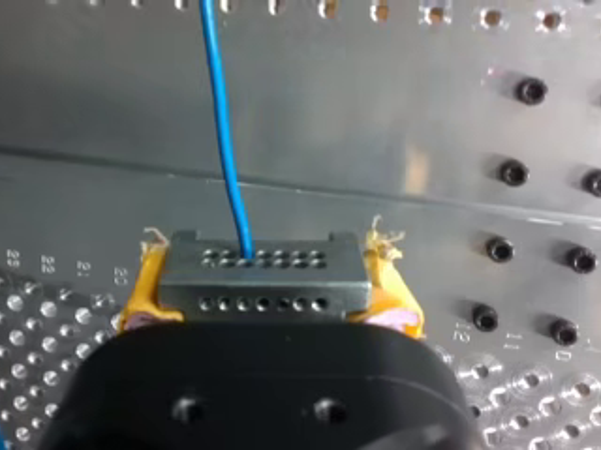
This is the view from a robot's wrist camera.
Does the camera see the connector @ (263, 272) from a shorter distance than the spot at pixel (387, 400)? No.
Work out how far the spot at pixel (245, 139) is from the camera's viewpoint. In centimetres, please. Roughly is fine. The depth is 24 cm.
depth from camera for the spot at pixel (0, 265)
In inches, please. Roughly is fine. About 11 in.
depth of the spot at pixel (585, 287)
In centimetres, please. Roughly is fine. The spot at pixel (585, 287) sits about 23 cm away.
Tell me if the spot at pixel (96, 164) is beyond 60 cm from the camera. No.
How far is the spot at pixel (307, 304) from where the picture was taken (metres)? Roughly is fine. Approximately 0.12 m.
